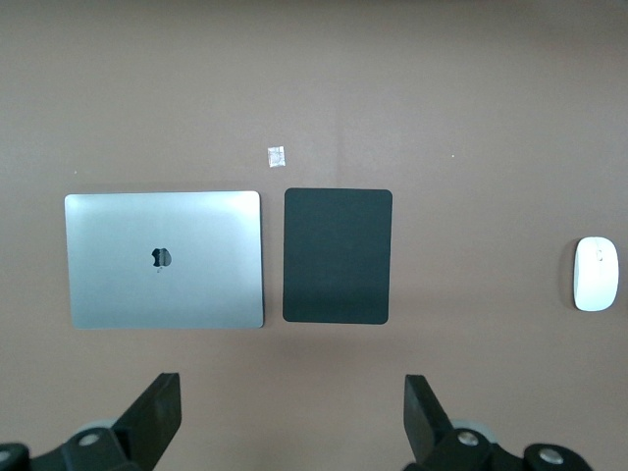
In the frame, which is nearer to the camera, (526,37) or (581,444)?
(526,37)

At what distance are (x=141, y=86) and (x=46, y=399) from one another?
52.6 cm

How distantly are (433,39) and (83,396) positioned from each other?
77.9 cm

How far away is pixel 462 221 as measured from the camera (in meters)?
0.572

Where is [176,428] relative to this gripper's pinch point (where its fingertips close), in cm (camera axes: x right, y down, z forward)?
(-4.4, 1.1, -1.8)

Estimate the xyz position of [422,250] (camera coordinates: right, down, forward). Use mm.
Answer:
(160, 17, 578)

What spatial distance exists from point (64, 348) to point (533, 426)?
75.9 centimetres

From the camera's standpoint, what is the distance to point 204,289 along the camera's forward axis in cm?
58.3

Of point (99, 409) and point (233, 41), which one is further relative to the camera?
point (99, 409)

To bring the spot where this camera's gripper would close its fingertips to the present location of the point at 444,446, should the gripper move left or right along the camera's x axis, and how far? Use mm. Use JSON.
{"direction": "right", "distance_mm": 44}

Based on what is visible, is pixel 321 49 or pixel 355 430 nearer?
pixel 321 49

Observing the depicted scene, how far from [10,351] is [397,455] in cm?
64.9

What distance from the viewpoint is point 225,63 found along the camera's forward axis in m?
0.564

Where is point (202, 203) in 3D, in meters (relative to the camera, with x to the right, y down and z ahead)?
(-0.172, -0.054, 0.572)

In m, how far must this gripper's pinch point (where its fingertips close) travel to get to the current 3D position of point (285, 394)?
0.477

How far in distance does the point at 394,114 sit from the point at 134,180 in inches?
16.04

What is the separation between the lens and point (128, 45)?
0.567 m

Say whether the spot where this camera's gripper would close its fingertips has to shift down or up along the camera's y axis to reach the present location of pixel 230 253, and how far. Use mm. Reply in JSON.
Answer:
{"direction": "up", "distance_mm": 41}

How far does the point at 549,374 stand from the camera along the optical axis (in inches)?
23.12

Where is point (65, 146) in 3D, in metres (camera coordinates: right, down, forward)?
(-0.389, -0.144, 0.582)

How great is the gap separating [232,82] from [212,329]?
37.8 centimetres

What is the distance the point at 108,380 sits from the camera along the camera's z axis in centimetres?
61.0

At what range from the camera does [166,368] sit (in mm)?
605

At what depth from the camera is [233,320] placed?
1.925 feet

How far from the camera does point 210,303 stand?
58.5 cm
